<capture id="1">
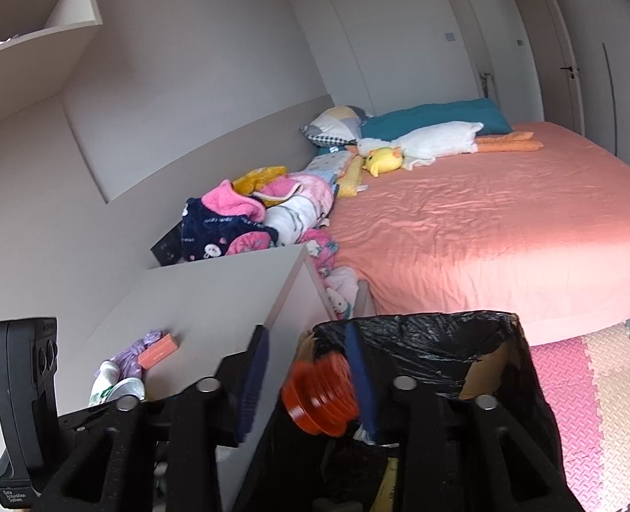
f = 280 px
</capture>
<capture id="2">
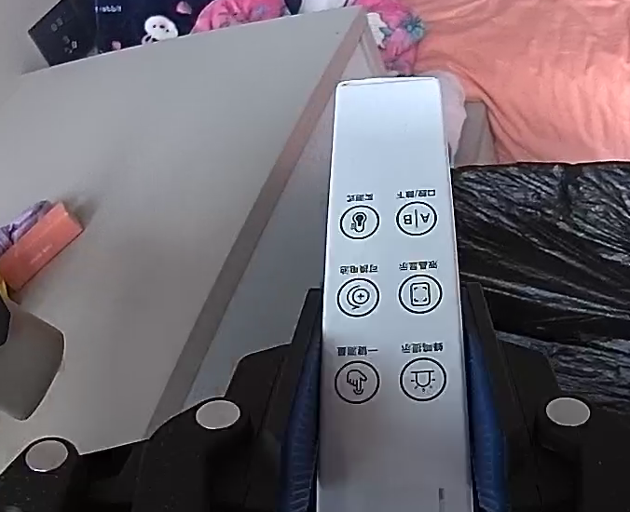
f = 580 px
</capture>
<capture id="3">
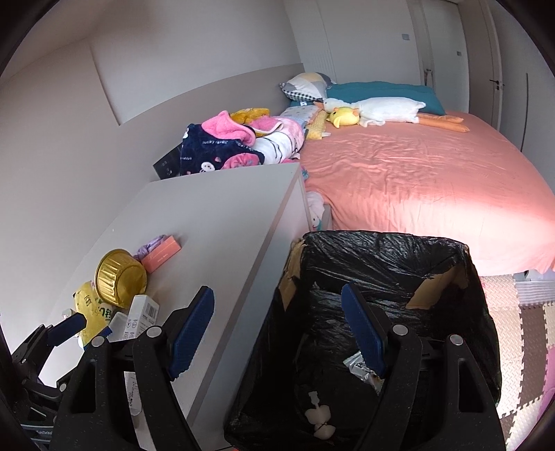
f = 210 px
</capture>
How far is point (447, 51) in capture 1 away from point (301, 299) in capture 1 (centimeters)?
287.5

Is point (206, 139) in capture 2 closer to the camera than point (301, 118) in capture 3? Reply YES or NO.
YES

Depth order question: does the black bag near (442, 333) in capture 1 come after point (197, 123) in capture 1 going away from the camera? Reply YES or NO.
NO

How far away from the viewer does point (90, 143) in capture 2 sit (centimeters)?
43.7

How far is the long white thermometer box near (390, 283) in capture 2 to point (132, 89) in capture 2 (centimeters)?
42.5

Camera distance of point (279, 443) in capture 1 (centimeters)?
29.9

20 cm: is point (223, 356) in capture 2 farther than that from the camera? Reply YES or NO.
YES

